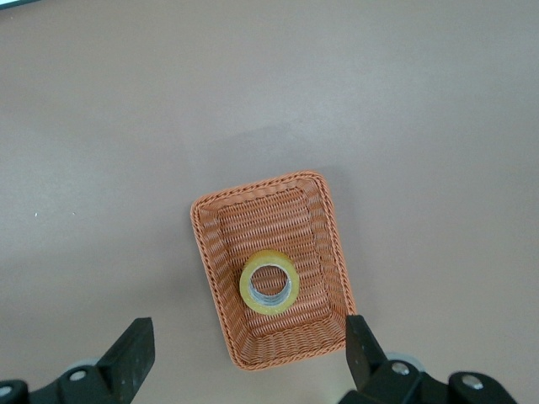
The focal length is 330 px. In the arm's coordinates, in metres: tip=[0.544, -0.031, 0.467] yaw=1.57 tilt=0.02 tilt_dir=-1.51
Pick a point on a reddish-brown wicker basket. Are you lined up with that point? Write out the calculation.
Reddish-brown wicker basket: at (208, 253)
Spot straight below the gripper: (267, 206)
Error right in the picture ≈ -0.106 m
Error up in the picture ≈ -0.078 m
Picture right, in the arm's axes = (cos(yaw), sin(yaw)) = (cos(1.57), sin(1.57)) = (0.001, 1.000)
Picture up, in the arm's axes = (-sin(yaw), cos(yaw)) = (-1.000, 0.001)
Move = error right * picture right + error up * picture up = -0.106 * (0.001, 1.000) + (-0.078) * (-1.000, 0.001) = (0.078, -0.106) m
Target = tip + move = (0.544, -0.031) + (0.078, -0.106) = (0.622, -0.137) m
Distance to move = sqrt(0.078^2 + (-0.106)^2) = 0.132 m
Lined up (within 0.02 m)? 0.132 >= 0.02, so no
